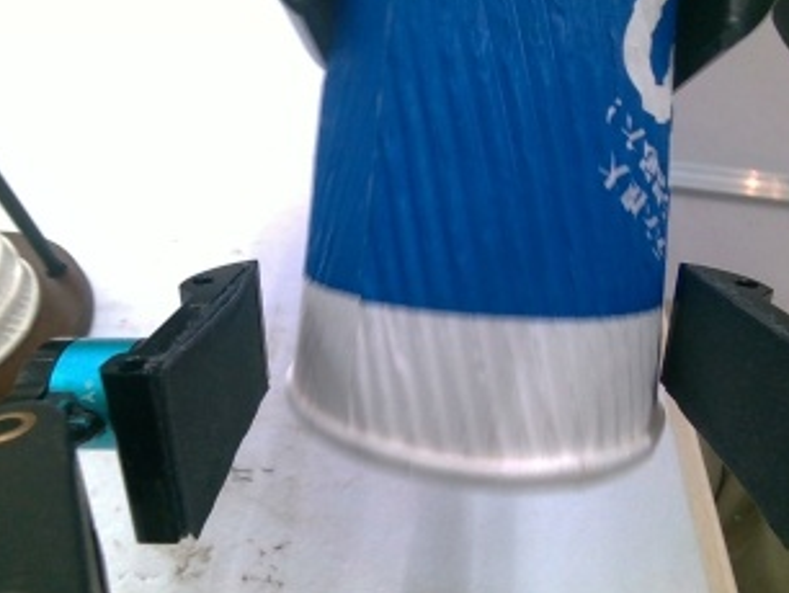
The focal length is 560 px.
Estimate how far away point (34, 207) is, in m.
0.29
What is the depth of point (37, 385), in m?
0.08
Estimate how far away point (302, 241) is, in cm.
27.7
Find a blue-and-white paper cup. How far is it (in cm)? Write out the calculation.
Position in the image: (473, 372)
Edges: (313, 221), (663, 233)
Apparent size = √((663 − 313)² + (233 − 221)²) = 350 px
Physical size ≈ 6.0 cm
Depth = focal length × physical size / apparent size = 560 × 6.0 / 350 = 9.6 cm
